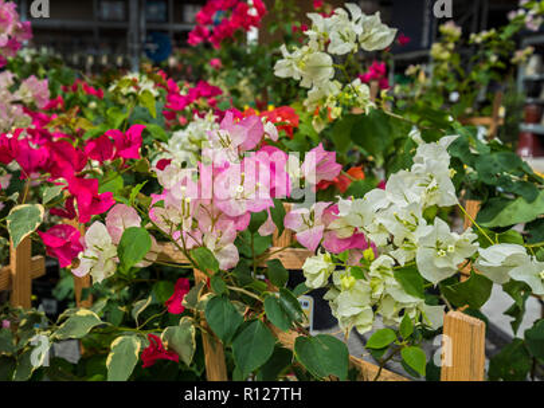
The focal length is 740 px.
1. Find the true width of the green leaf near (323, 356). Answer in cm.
I'd put it at 4.1 centimetres.
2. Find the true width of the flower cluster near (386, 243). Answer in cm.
I'd put it at 13.7 centimetres.
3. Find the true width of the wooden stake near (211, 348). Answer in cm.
I'd put it at 2.1 centimetres.
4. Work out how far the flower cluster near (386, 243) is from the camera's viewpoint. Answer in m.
It's roughly 0.671 metres from the lens.
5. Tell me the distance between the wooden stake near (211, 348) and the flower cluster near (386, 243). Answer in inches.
I get 11.0 inches.
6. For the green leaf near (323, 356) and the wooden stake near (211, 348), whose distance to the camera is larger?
The wooden stake, it's more distant.
